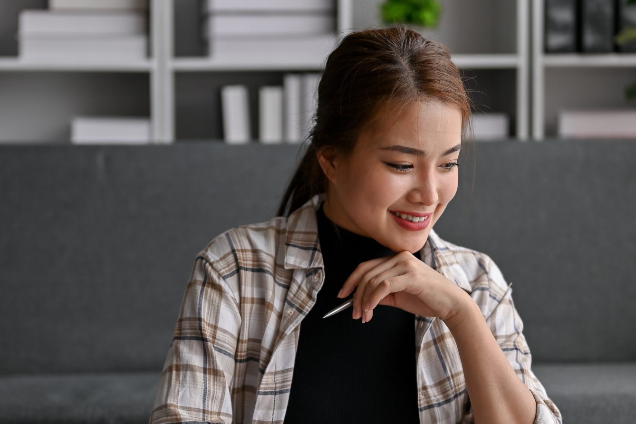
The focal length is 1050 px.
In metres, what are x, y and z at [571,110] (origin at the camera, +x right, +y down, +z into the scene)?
(0.84, -0.34, 3.52)

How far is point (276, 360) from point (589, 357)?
1401mm

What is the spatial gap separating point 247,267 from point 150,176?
3.94ft

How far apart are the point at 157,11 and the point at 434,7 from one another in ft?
2.74

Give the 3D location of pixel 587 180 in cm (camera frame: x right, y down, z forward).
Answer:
(66, -8, 258)

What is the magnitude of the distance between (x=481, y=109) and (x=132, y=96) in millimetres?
1807

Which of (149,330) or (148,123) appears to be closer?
(149,330)

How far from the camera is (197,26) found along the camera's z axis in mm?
3456

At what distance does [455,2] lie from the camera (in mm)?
3536

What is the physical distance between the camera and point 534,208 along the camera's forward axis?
2.54 metres

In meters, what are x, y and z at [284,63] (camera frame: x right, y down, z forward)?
(-0.10, -0.44, 3.16)

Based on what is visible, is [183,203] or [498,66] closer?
[183,203]

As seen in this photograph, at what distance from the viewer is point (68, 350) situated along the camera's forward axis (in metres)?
2.38

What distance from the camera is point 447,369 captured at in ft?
4.30

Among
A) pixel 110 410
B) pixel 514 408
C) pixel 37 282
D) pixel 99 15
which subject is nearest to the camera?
pixel 514 408

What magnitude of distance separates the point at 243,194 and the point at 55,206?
441 millimetres

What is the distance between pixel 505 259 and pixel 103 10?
1.47 metres

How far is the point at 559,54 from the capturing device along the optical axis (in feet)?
10.6

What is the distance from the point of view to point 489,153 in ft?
8.41

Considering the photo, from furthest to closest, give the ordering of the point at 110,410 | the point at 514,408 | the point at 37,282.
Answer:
1. the point at 37,282
2. the point at 110,410
3. the point at 514,408

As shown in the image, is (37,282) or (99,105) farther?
(99,105)

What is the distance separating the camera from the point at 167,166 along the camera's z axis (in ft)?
8.16

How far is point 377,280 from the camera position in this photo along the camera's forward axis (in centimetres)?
121
